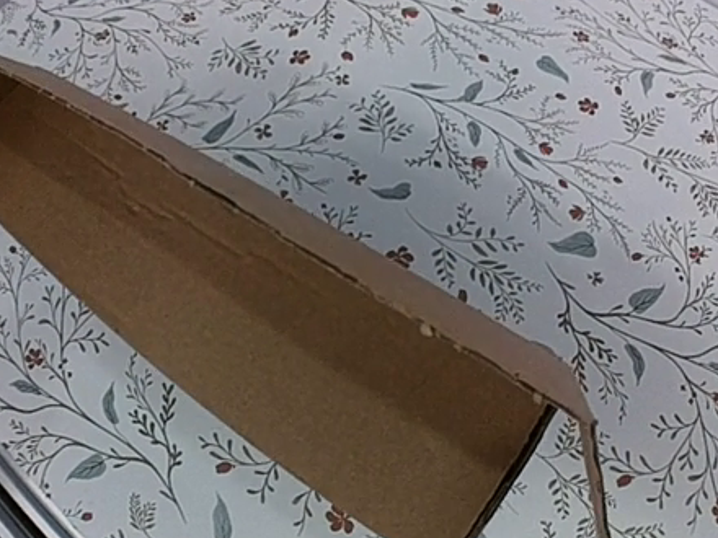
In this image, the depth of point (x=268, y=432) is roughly 15.1 centimeters.
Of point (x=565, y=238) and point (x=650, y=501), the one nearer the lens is point (x=650, y=501).
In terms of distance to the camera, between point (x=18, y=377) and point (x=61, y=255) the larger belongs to point (x=18, y=377).
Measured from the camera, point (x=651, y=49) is 42.6 centimeters away.
